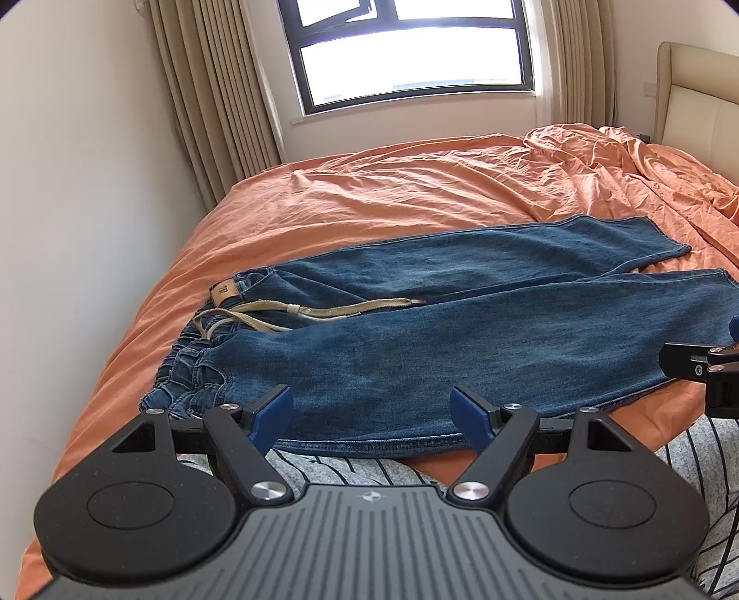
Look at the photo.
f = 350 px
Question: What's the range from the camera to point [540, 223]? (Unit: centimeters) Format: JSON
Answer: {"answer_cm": 60.9}

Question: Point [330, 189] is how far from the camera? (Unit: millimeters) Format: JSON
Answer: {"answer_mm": 862}

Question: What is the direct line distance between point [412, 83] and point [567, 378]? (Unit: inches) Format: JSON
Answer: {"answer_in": 78.1}

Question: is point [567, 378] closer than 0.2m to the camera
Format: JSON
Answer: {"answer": false}

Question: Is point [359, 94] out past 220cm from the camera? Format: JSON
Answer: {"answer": false}

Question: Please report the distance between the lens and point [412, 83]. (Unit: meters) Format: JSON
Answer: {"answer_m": 1.717}

